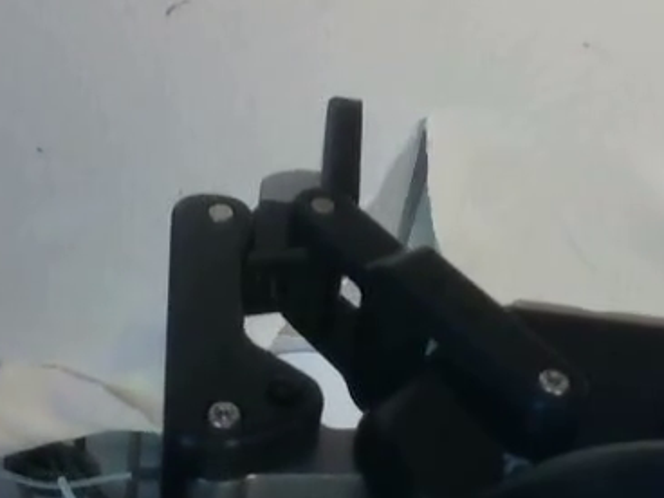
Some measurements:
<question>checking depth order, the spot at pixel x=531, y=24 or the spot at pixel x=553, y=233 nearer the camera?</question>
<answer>The spot at pixel x=531, y=24.</answer>
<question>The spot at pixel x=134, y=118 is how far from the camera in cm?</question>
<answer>64.8 cm.</answer>
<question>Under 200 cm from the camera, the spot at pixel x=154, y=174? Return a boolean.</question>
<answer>True</answer>
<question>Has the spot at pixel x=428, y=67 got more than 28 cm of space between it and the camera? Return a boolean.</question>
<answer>True</answer>
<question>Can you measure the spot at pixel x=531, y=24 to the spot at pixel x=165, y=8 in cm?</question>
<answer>19.9 cm.</answer>
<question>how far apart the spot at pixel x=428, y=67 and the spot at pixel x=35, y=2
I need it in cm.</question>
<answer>21.3 cm.</answer>
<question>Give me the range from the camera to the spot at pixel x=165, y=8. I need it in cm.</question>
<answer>60.3 cm.</answer>
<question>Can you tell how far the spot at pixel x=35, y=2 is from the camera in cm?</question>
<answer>60.1 cm.</answer>
